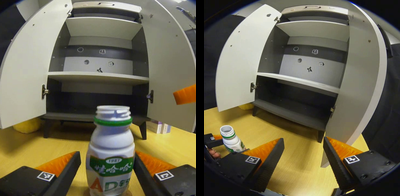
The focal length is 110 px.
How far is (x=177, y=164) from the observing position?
0.657 ft

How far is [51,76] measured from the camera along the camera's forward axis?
433 millimetres

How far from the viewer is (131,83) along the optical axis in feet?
1.813

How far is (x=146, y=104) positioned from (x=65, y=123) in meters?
0.547

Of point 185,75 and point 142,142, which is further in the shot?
point 142,142

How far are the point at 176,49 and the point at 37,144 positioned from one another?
2.240 feet

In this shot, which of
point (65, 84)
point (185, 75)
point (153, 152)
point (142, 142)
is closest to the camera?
point (185, 75)

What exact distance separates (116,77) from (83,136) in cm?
36.9

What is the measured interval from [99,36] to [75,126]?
2.604 feet

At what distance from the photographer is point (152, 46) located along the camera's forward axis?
15.03 inches

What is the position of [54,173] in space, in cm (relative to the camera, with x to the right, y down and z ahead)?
(-4.8, 8.8, 7.2)

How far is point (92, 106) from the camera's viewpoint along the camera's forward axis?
26.50 inches

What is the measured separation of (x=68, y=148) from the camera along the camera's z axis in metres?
0.359

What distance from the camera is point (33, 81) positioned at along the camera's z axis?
306 millimetres

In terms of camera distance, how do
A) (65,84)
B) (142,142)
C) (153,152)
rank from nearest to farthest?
(153,152) → (142,142) → (65,84)

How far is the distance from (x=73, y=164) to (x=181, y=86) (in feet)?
1.134

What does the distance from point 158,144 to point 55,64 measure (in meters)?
0.716

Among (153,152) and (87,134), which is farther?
(87,134)

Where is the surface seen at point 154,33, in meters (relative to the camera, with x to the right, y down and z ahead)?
(0.257, -0.356, 0.347)

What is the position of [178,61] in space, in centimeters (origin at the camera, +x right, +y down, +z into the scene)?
(25.7, -14.1, 24.2)

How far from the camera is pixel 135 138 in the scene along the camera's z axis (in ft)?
1.585

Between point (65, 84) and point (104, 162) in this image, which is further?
point (65, 84)

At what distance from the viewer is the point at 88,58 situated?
27.21 inches
